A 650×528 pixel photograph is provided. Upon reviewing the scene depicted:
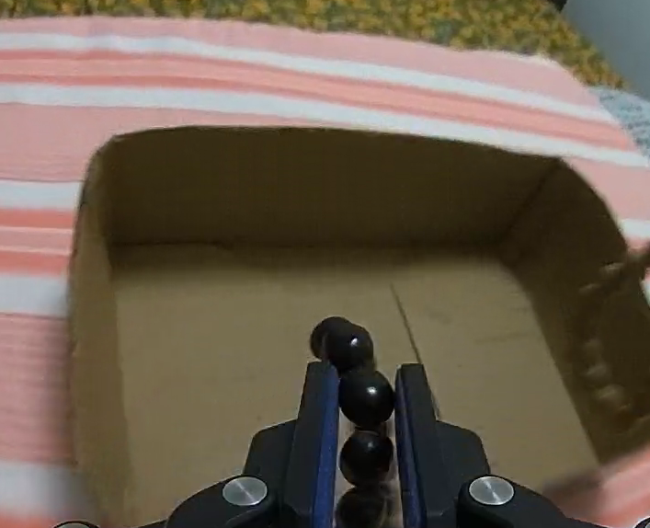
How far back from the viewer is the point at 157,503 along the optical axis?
0.233m

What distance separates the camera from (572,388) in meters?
0.334

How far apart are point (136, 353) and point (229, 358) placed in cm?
5.0

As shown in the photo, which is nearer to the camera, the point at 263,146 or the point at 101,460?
the point at 101,460

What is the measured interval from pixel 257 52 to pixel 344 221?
241mm

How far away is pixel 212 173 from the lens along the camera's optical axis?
11.28 inches

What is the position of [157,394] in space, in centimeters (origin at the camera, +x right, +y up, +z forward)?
(-8.4, -6.6, 27.2)

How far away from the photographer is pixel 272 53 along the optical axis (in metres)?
0.503

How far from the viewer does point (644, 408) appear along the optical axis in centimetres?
28.6

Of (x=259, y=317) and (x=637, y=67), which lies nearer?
(x=259, y=317)

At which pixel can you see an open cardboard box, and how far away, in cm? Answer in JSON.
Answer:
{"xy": [273, 199], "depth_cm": 31.3}

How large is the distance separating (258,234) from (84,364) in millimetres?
153

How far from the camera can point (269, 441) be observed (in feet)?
0.312

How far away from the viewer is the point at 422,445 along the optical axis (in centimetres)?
8.9

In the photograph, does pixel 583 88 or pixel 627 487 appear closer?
pixel 627 487

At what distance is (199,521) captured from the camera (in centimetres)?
7.2

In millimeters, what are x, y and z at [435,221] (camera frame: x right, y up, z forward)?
(72, 28, 363)

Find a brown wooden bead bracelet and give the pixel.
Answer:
(597, 353)

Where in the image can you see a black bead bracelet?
[366,455]

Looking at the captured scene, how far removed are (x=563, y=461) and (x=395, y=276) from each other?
0.519 ft
